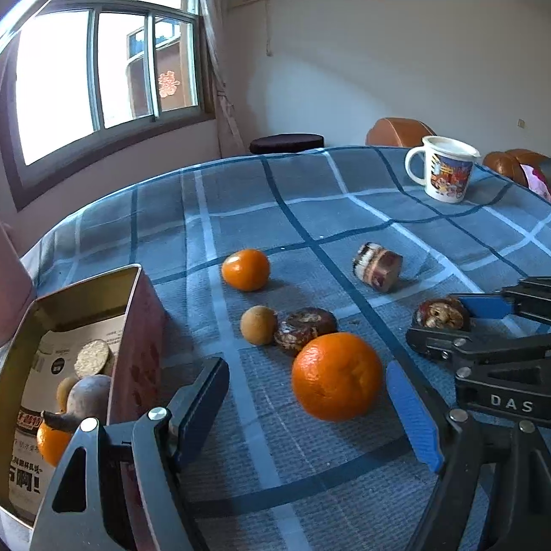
### The small yellowish-brown fruit @ (260,320) width in centimeters?
2.3 cm

### what depth is the large orange @ (337,371) at
Answer in centimeters.
11.4 cm

### Tell me the distance between the camera and the small yellowish-brown fruit @ (260,320). Answer in centimeters.
16.4 cm

